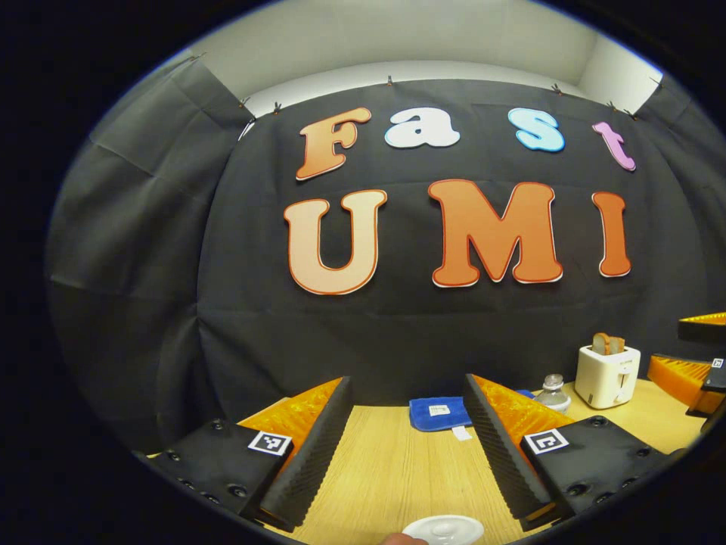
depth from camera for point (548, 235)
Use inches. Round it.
About 18 in.
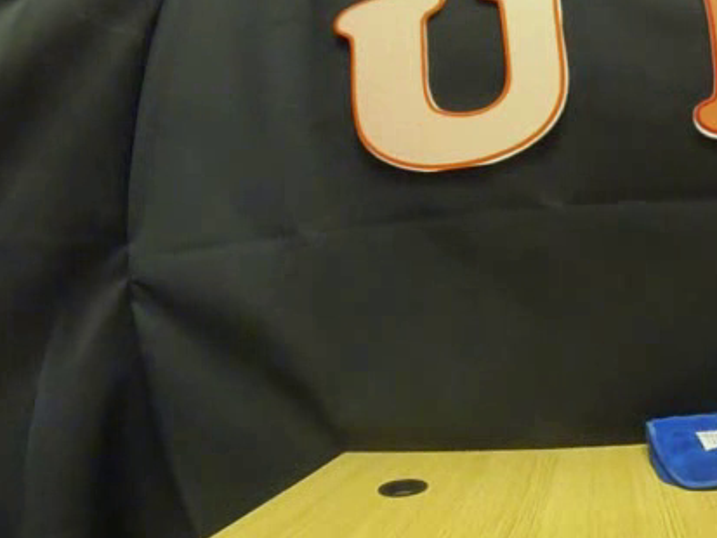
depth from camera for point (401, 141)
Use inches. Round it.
About 26 in.
